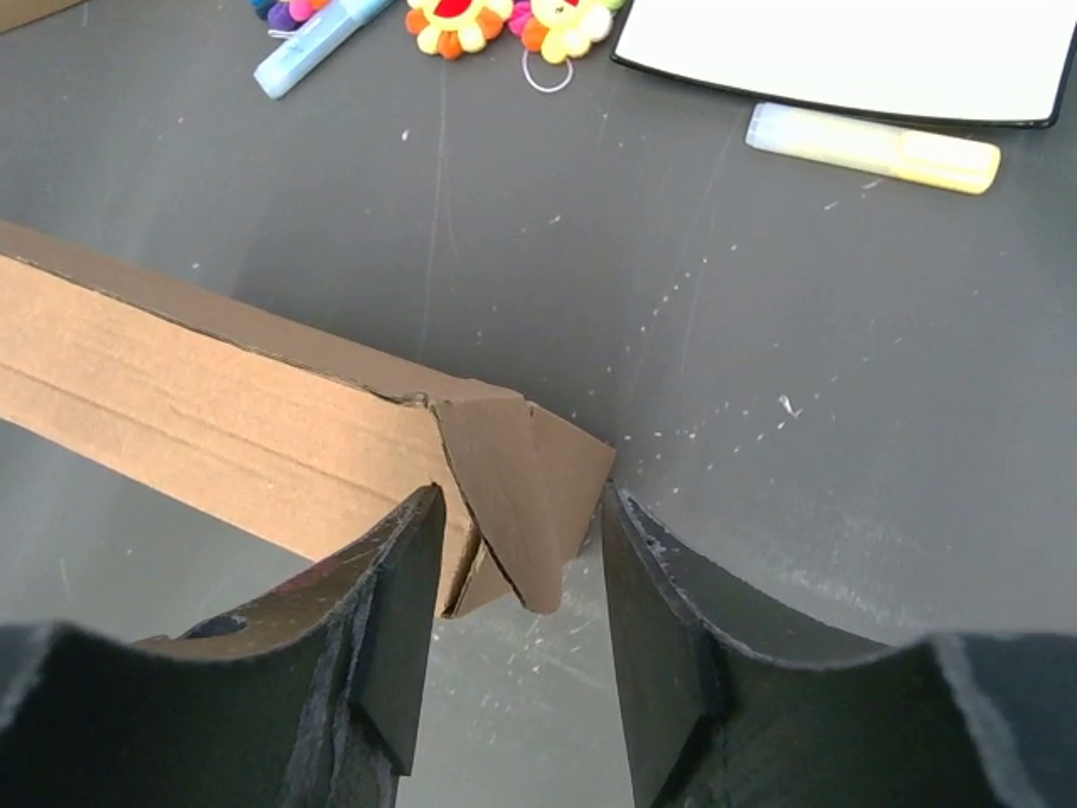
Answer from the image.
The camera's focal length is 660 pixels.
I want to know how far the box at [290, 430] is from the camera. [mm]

181 millimeters

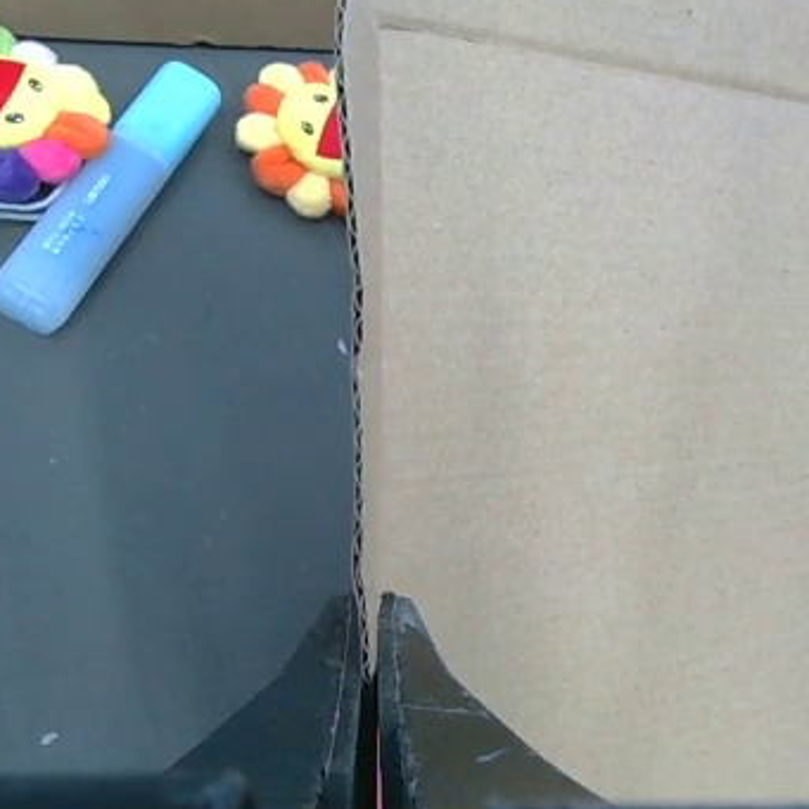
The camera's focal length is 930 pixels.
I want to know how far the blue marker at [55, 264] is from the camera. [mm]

275 millimeters

